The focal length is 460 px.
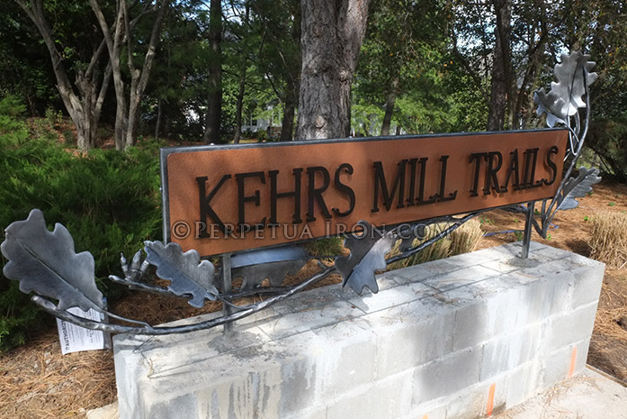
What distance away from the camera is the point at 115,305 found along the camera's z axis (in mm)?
2835

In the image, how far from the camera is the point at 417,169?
2054mm

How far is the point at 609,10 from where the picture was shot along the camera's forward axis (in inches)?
272

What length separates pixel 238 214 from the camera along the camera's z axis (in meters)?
1.61

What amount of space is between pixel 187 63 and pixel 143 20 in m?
1.56

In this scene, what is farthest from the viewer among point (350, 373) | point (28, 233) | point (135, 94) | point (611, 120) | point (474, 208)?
point (611, 120)

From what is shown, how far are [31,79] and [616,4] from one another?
14.2m

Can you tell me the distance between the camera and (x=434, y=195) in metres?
2.14

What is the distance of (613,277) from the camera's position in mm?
4349

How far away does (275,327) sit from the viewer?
74.7 inches

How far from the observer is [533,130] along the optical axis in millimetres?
2405

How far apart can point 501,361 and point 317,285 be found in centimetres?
127

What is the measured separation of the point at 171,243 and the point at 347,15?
305 cm

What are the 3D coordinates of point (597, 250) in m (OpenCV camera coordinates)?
(2.87, 0.42, 4.68)

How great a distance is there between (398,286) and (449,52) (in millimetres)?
10594

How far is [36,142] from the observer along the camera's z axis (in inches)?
209

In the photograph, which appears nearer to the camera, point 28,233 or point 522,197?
point 28,233

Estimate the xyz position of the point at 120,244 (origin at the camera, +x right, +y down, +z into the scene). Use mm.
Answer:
(-1095, 199, 2630)

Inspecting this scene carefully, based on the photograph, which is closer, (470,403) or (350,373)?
(350,373)

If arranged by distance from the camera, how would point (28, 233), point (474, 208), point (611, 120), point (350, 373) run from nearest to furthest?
point (28, 233) < point (350, 373) < point (474, 208) < point (611, 120)

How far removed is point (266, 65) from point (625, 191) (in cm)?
758

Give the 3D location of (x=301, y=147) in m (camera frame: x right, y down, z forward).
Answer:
(-0.04, -0.23, 1.70)

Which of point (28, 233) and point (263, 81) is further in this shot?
point (263, 81)
